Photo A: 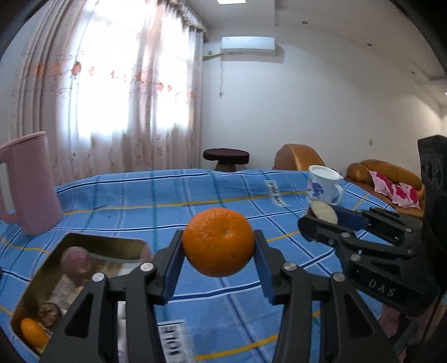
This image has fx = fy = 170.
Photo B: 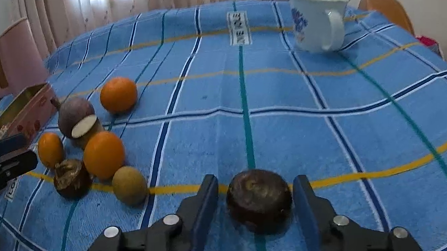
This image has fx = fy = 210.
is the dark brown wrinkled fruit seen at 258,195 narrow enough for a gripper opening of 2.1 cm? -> no
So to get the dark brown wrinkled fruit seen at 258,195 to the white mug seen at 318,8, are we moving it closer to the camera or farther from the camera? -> farther
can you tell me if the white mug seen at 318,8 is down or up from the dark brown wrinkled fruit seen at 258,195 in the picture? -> up
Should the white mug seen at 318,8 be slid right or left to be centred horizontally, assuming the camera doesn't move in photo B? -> left
